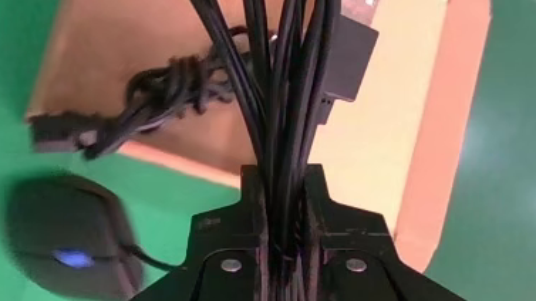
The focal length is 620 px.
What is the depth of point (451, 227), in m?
0.592
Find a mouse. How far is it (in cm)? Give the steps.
Location: (68, 233)
Edges: (73, 175), (73, 297)
Apparent size = 297 − 175 = 122 px
Real size ≈ 7.5 cm
Depth = focal length × real size ÷ apparent size = 620 × 7.5 ÷ 122 = 38.1 cm
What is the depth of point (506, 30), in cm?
61.9
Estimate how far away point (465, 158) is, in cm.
59.7
